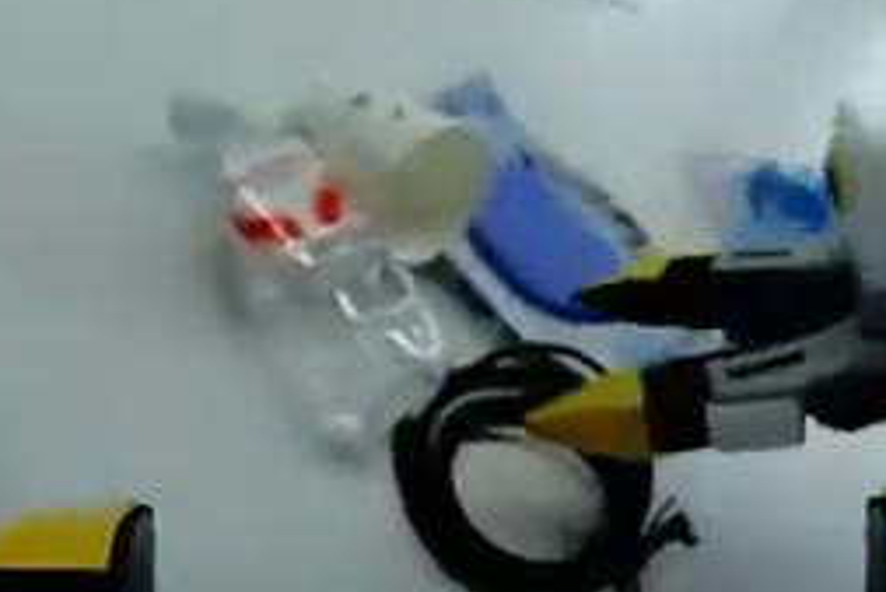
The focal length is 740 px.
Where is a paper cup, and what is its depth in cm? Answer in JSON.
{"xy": [407, 162], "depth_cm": 29.8}
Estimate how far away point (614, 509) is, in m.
0.287
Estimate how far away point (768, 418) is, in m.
0.226
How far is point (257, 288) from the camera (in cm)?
27.7
